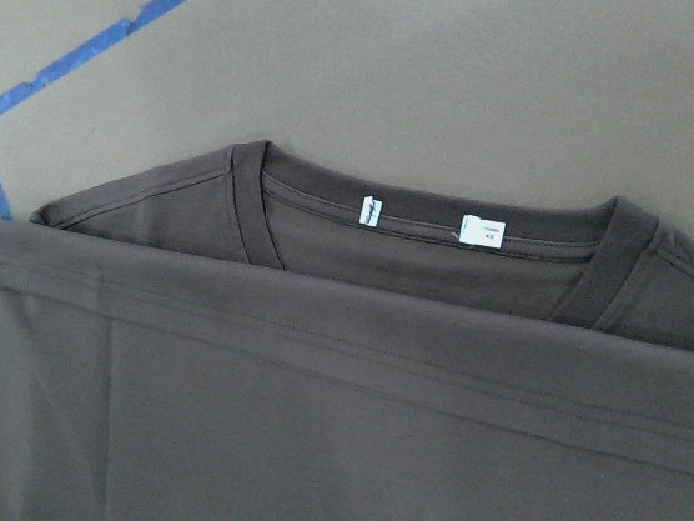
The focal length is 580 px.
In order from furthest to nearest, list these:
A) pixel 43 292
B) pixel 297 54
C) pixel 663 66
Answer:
pixel 43 292 > pixel 297 54 > pixel 663 66

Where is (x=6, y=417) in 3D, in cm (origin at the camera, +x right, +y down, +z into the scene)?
(-21.7, 10.0, 36.3)

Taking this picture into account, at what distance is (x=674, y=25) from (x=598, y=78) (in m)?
0.04

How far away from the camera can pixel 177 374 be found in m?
0.33

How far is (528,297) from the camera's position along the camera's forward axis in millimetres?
272

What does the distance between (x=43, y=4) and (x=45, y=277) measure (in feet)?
0.52

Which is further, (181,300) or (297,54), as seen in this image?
(181,300)

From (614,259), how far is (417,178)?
0.10 metres

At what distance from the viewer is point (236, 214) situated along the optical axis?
12.05 inches

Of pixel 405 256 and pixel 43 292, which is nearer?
pixel 405 256

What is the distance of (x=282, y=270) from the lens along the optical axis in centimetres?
30.3

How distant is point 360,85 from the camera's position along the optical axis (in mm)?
284

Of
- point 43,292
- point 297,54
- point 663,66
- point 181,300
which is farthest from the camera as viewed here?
point 43,292

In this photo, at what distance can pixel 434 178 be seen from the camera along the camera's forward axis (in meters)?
0.28

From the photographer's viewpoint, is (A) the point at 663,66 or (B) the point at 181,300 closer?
(A) the point at 663,66

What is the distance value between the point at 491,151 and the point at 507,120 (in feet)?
0.05

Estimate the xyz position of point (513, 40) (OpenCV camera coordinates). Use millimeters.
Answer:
(75, -100, 263)

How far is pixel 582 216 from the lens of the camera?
26.2 cm

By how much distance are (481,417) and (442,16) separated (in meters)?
0.19

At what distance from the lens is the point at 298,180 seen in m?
0.30

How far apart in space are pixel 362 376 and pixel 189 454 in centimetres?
11.5

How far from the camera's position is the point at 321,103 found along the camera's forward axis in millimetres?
289

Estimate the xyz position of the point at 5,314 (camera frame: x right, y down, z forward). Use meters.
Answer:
(-0.213, 0.034, 0.356)
